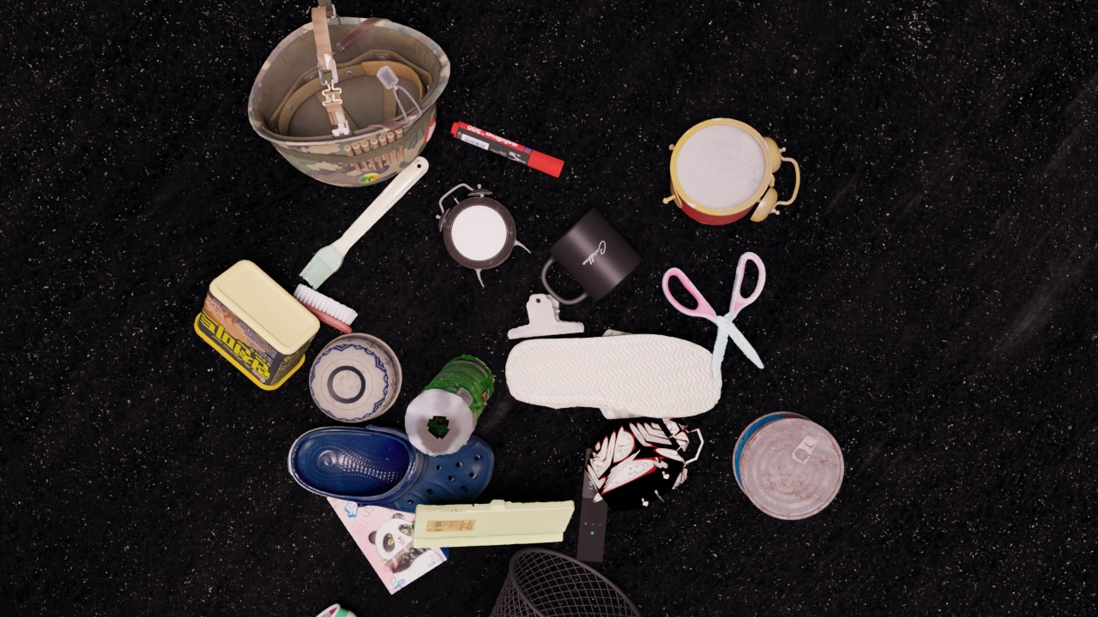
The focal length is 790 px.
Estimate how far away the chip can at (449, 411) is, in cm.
90.8
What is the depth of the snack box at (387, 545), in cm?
101.7
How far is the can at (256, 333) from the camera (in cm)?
95.1
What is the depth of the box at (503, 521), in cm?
95.5
